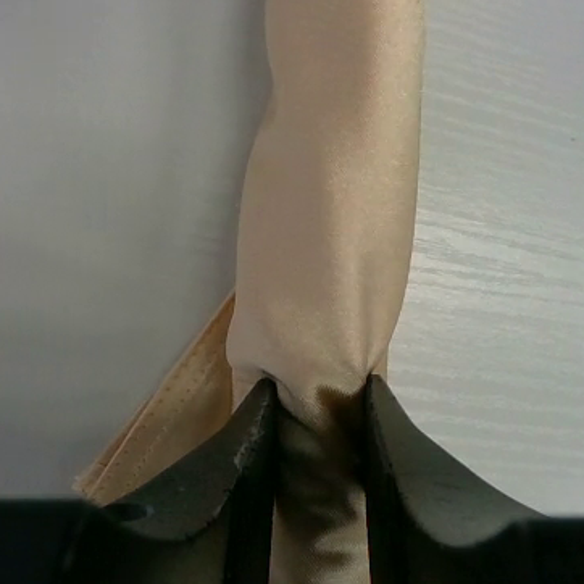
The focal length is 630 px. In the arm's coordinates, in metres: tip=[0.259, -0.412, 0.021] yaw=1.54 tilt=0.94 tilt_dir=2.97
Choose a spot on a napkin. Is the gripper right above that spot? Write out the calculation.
Napkin: pixel (331, 183)
Spot straight below the gripper: (316, 391)
Error right in the picture ≈ 0.001 m
Error up in the picture ≈ 0.046 m
Picture right, in the arm's axes = (cos(yaw), sin(yaw)) = (cos(1.54), sin(1.54)) = (0.031, 1.000)
Picture up, in the arm's axes = (-sin(yaw), cos(yaw)) = (-1.000, 0.031)
Move = error right · picture right + error up · picture up = 0.001 · (0.031, 1.000) + 0.046 · (-1.000, 0.031) = (-0.046, 0.002) m
New position = tip + move = (0.259, -0.412) + (-0.046, 0.002) = (0.213, -0.410) m
Distance to move = √((-0.046)² + 0.002²) = 0.046 m
Lined up (within 0.02 m)? 0.046 ≥ 0.02, so no
